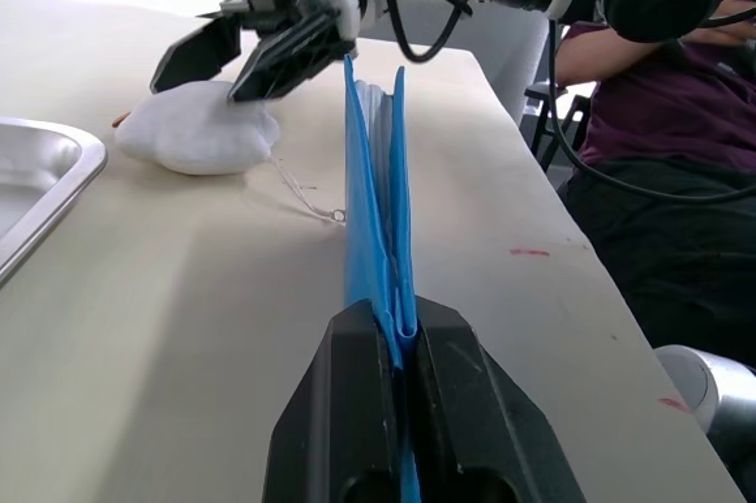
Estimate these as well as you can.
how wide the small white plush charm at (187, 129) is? Around 5.1cm.
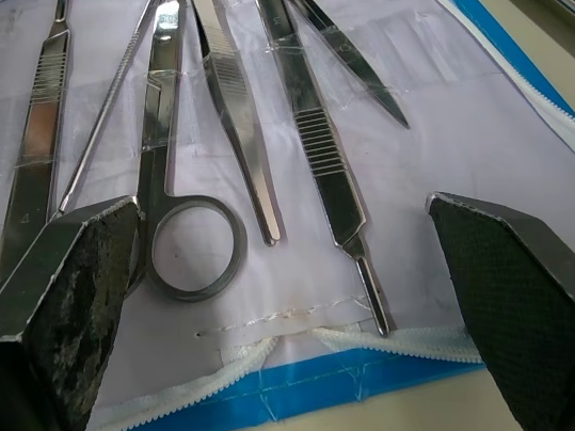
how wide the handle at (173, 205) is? Around 2.4cm.
